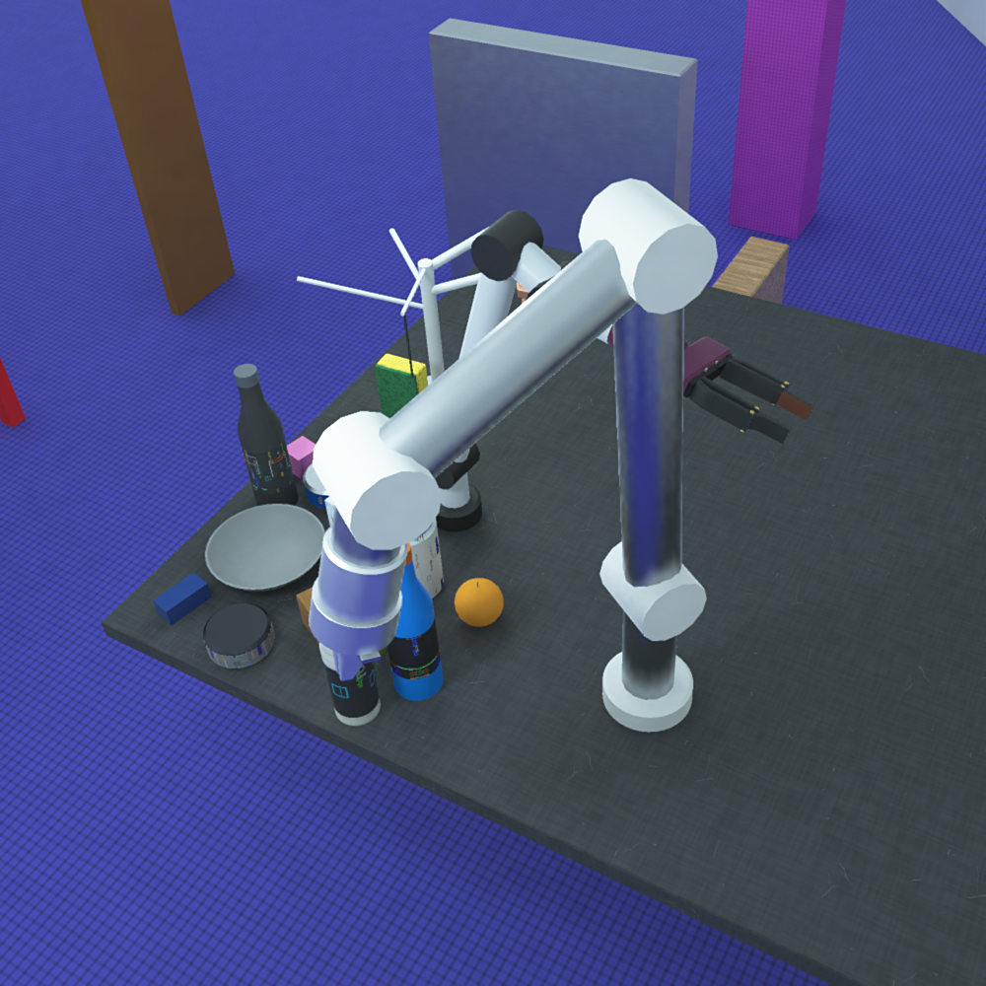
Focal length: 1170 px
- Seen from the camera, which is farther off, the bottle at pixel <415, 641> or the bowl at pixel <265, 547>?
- It would be the bowl.
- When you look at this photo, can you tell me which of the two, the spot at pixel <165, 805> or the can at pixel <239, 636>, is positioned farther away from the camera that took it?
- That's the spot at pixel <165, 805>.
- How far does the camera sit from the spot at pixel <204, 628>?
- It's roughly 1.47 meters from the lens.
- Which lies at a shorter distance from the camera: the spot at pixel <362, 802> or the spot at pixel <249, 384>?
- The spot at pixel <249, 384> is nearer the lens.
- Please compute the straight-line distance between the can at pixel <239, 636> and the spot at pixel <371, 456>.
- Just about 0.60 meters.
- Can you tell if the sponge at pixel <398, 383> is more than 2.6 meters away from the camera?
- no
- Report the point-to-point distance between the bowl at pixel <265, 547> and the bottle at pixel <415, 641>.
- Best guess: 0.37 meters.
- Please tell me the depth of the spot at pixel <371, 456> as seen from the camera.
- Roughly 0.93 meters.
